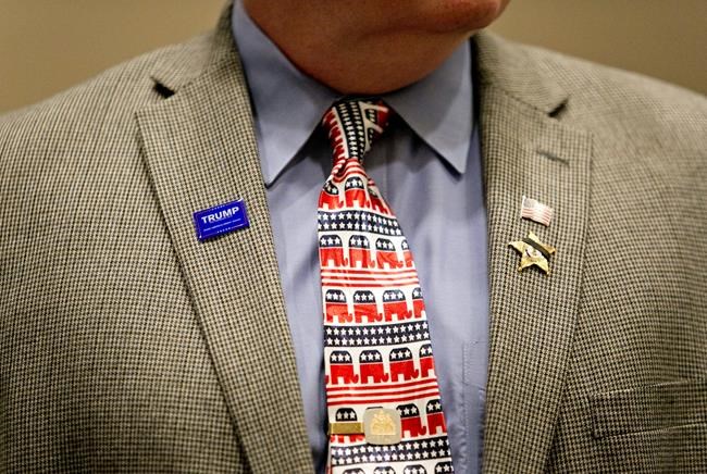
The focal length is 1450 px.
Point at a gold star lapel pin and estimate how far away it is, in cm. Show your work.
Position in the image: (533, 252)
Edge pixels: (517, 240), (549, 266)
Size in the image = √((549 − 517)² + (266 − 240)²) = 41 px
True size ≈ 2.8 cm
Depth = focal length × true size ÷ size in the image = 1450 × 2.8 ÷ 41 = 99.0 cm
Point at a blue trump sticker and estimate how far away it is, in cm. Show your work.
Position in the image: (221, 220)
Edge pixels: (196, 227), (245, 211)
Size in the image = √((245 − 196)² + (227 − 211)²) = 52 px
True size ≈ 3.4 cm
Depth = focal length × true size ÷ size in the image = 1450 × 3.4 ÷ 52 = 94.8 cm
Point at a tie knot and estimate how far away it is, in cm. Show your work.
Position in the image: (355, 127)
Edge pixels: (333, 150), (380, 101)
Size in the image = √((380 − 333)² + (150 − 101)²) = 68 px
True size ≈ 4.7 cm
Depth = focal length × true size ÷ size in the image = 1450 × 4.7 ÷ 68 = 100.2 cm
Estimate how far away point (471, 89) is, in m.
1.061
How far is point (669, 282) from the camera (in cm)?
97.2
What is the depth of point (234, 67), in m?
1.021
